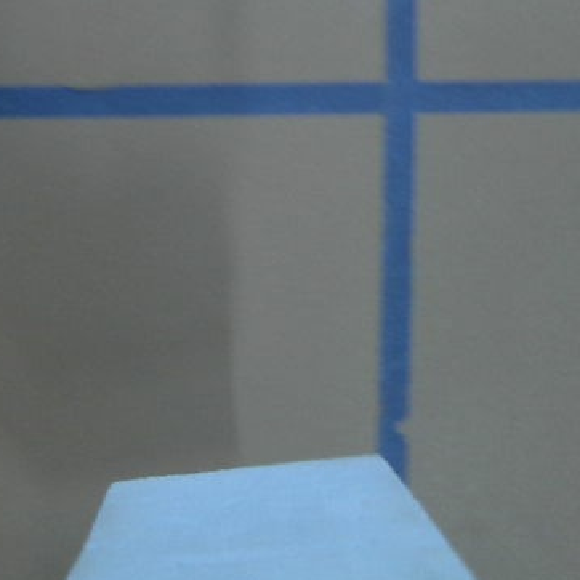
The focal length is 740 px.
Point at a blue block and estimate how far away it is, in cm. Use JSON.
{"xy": [327, 535], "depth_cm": 14.3}
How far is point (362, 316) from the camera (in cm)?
22.9
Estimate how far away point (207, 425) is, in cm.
22.9
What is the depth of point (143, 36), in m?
0.223
